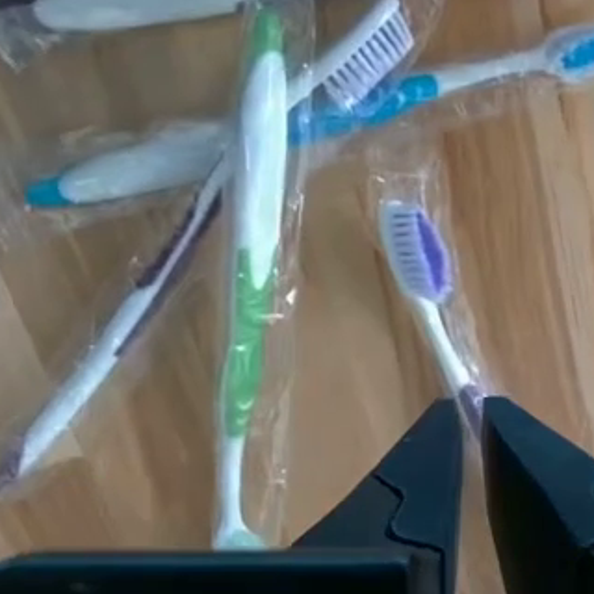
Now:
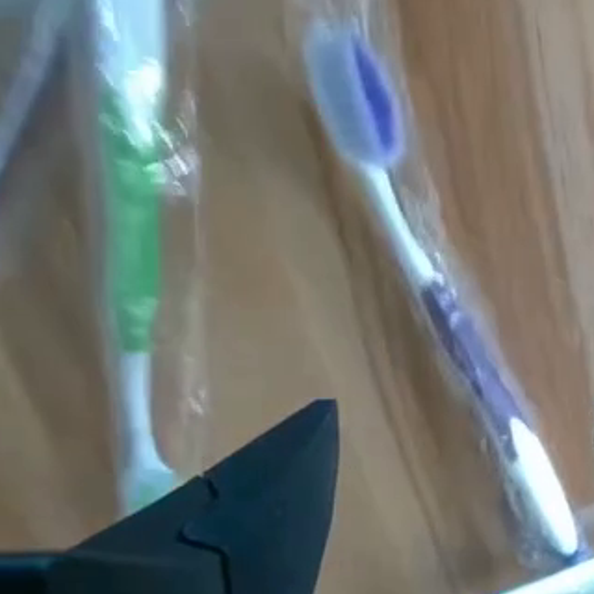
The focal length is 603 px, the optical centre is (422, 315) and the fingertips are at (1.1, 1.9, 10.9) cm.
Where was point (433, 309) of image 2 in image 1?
[467, 406]
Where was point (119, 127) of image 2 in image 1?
[246, 275]
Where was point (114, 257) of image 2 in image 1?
[230, 365]
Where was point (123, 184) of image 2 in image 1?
[244, 315]
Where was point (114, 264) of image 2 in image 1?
[230, 371]
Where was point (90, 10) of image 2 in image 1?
[234, 195]
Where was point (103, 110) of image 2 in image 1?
[235, 263]
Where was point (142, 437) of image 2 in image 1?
[233, 503]
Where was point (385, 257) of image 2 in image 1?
[431, 366]
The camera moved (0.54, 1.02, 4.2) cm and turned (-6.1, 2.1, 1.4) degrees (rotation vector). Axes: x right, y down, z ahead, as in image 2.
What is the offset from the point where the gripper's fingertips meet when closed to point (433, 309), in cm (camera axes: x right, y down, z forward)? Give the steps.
Match in image 1: (467, 406)
Lens distortion: small
Without the rotation = (467, 406) rotated by (6.1, -2.1, -1.4) degrees = (446, 340)
Parallax in y = 340 - 309 = 31 px
Pixels from centre = 340 - 315 = 25 px
Depth = (focal length * move down - pixels from centre * move ahead) / parallax = (603 * 1.02 - 25 * 4.2) / 31 = (615.06 - 105) / 31 = 510.06 / 31 = 16.5 cm
Right of the camera = (x - centre x) * depth / focal length = (433 - 422) * 16.5 / 603 = 0.3 cm
Down from the camera = (y - centre y) * depth / focal length = (309 - 315) * 16.5 / 603 = -0.2 cm
Offset = (right, down, depth) - fingertips = (0.3, -0.2, 16.5) - (1.1, 1.9, 10.9) = (-0.8, -2.1, 5.6) cm
Between the fingers? no
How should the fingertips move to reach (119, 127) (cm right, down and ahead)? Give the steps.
Match in image 1: (246, 275)
Lens distortion: small
Without the rotation = (246, 275) rotated by (6.1, -2.1, -1.4) degrees = (218, 214)
Parallax in x = 218 - 119 = 99 px
Pixels from centre = 218 - 422 = -204 px
Depth = (focal length * move right - pixels from centre * move ahead) / parallax = (603 * 0.54 - (-204) * 4.2) / 99 = (325.62 - (-856.8)) / 99 = 1182.42 / 99 = 11.9 cm
Right of the camera = (x - centre x) * depth / focal length = (119 - 422) * 11.9 / 603 = -6.0 cm
Down from the camera = (y - centre y) * depth / focal length = (127 - 315) * 11.9 / 603 = -3.7 cm
Offset = (right, down, depth) - fingertips = (-6.0, -3.7, 11.9) - (1.1, 1.9, 10.9) = (-7.1, -5.6, 1.0) cm
Between the fingers? no
